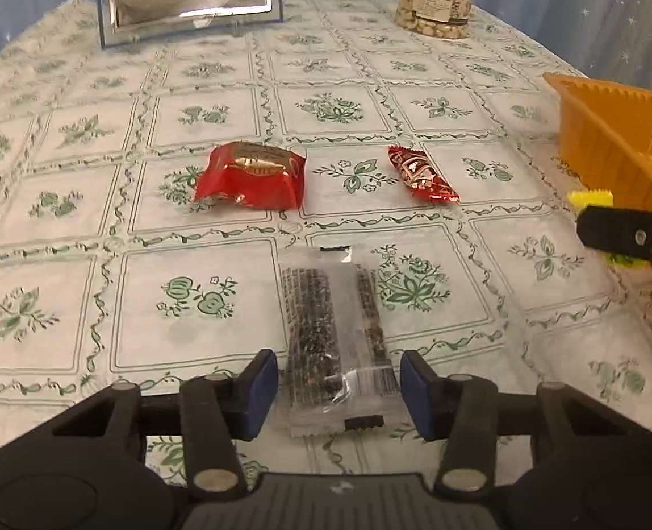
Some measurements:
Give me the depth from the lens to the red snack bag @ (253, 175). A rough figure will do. 23cm
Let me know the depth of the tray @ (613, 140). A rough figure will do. 23cm
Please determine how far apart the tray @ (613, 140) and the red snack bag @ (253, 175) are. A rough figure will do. 23cm
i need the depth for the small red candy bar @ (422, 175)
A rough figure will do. 26cm
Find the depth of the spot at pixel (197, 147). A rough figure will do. 29cm
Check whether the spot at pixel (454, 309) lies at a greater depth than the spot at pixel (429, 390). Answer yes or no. Yes
